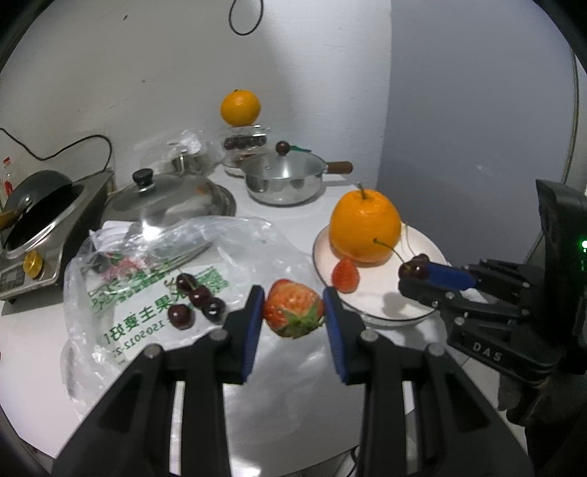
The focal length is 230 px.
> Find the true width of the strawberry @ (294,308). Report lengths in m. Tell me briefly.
The span of the strawberry @ (294,308) from edge to edge is 0.031 m.
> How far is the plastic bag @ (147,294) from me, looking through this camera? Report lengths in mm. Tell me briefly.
Seen from the camera, the plastic bag @ (147,294) lies at a depth of 249 mm.
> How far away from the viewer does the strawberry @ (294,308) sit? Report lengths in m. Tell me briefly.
The strawberry @ (294,308) lies at roughly 0.105 m from the camera.
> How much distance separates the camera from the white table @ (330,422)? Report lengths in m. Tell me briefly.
The white table @ (330,422) lies at roughly 0.144 m from the camera.
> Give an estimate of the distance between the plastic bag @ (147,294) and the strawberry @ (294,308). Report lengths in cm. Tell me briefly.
The plastic bag @ (147,294) and the strawberry @ (294,308) are 24.6 cm apart.
